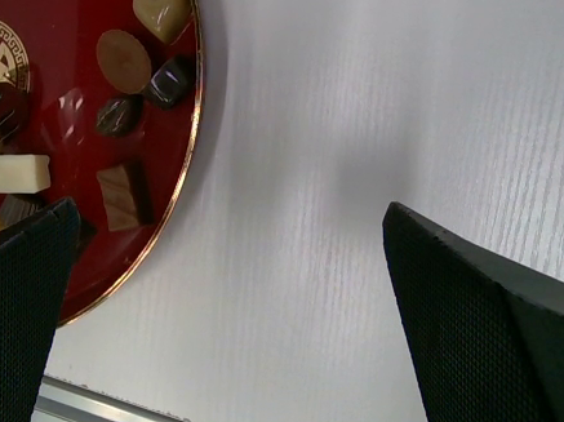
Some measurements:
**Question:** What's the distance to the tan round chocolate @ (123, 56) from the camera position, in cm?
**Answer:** Close to 25.0 cm.

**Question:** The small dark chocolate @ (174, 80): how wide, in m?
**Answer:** It's about 0.017 m across.

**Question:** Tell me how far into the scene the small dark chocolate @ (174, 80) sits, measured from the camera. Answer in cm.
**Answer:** That's 23.5 cm.

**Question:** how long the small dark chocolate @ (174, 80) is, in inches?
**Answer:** I'd guess 1.0 in.

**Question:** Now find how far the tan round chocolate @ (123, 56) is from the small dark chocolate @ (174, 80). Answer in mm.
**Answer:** approx 34 mm

